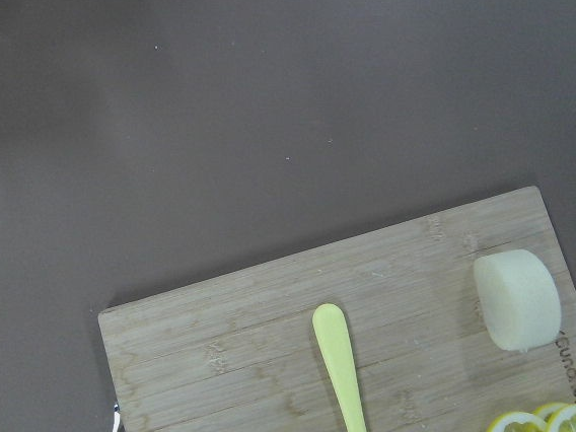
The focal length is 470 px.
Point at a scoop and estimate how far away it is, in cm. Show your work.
Location: (329, 322)
Endpoints: (327, 372), (354, 365)
Size in pixels = √((354 − 327)² + (372 − 365)²) = 28 px
Actual size ≈ 1.9 cm
Depth = focal length × actual size ÷ size in pixels = 470 × 1.9 ÷ 28 = 31.9 cm
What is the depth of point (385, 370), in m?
0.32
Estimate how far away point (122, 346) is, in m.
0.32
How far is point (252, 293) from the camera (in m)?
0.33
